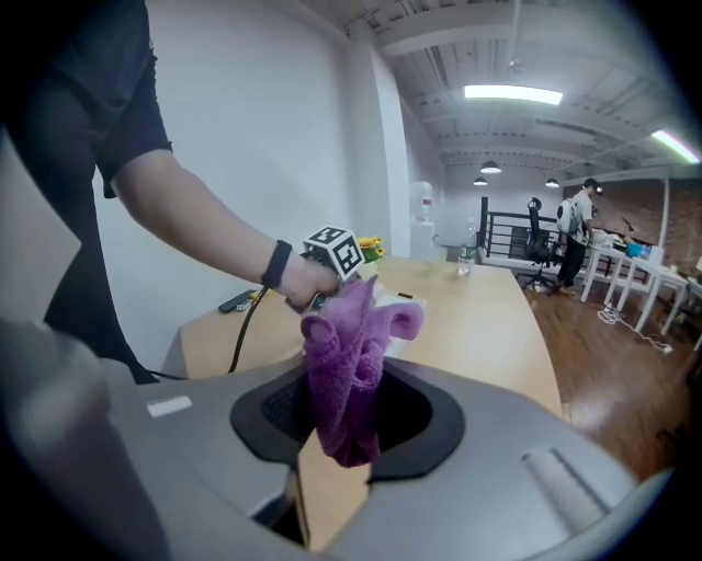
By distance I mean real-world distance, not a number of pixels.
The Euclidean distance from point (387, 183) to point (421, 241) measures 0.897 m.
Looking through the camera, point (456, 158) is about 4.259 m away.
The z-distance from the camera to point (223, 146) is 0.486 m.
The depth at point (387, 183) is 1.110 m.
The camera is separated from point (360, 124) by 1.000 m.
